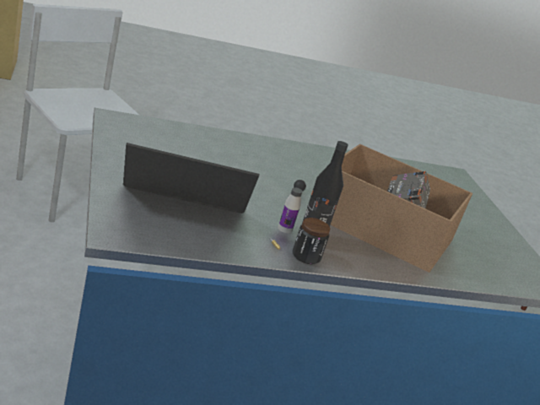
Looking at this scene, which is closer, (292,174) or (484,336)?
(484,336)

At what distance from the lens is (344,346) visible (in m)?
1.605

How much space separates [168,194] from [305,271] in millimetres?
453

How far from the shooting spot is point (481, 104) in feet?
22.264

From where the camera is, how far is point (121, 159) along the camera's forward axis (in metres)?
2.216

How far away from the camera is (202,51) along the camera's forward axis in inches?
236.81

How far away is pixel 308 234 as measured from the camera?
1931mm

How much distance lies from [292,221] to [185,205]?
30.1cm

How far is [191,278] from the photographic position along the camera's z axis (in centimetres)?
145.9

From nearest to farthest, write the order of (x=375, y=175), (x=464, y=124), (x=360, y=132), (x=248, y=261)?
(x=248, y=261) < (x=375, y=175) < (x=360, y=132) < (x=464, y=124)

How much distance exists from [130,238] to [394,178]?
830mm

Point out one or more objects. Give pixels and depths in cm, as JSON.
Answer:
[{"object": "laptop", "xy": [187, 178], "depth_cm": 199.0}, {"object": "jar", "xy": [311, 240], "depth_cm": 192.9}]

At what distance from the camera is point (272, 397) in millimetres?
1643

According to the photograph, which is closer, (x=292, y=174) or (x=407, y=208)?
(x=407, y=208)

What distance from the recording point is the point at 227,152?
245.7 centimetres

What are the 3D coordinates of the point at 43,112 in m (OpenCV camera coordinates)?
(-0.969, -0.384, 3.192)

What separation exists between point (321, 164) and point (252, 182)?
0.658m

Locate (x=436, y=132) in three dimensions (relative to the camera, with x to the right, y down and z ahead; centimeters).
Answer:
(128.5, -53.7, 575.1)
